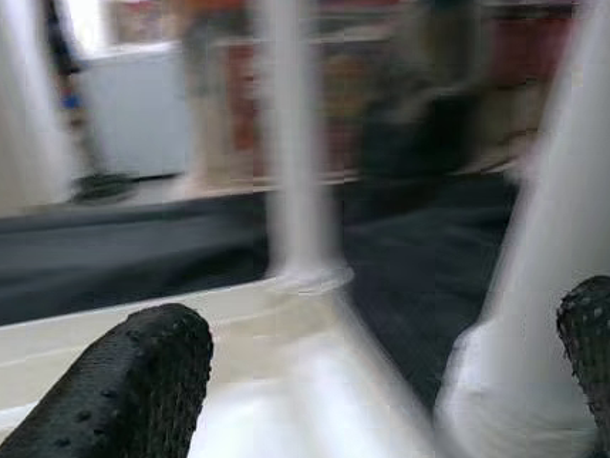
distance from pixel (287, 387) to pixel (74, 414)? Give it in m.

approx 0.288 m

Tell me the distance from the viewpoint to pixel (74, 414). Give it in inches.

Estimated at 2.5 in.

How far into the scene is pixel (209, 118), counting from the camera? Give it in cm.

It's 79.1 cm away.

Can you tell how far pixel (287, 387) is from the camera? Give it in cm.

34.3 cm or so.

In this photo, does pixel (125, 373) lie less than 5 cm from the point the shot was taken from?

Nope

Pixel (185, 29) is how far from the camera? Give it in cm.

That's 76.1 cm.

